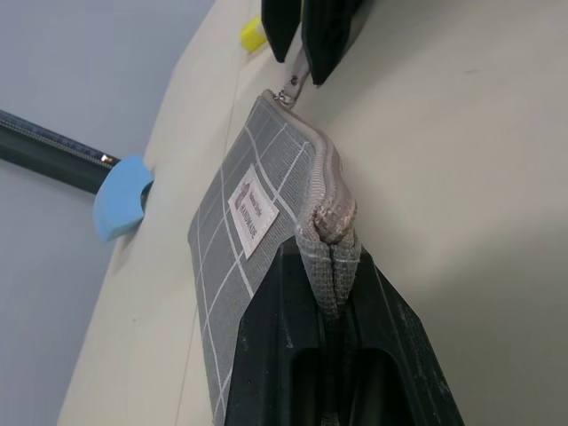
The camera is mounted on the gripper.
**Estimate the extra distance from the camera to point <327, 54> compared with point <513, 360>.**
roughly 11.3 cm

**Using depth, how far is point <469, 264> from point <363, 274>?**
roughly 4.9 cm

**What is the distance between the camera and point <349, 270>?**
roughly 6.6 cm

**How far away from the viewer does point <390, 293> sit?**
roughly 6.8 cm

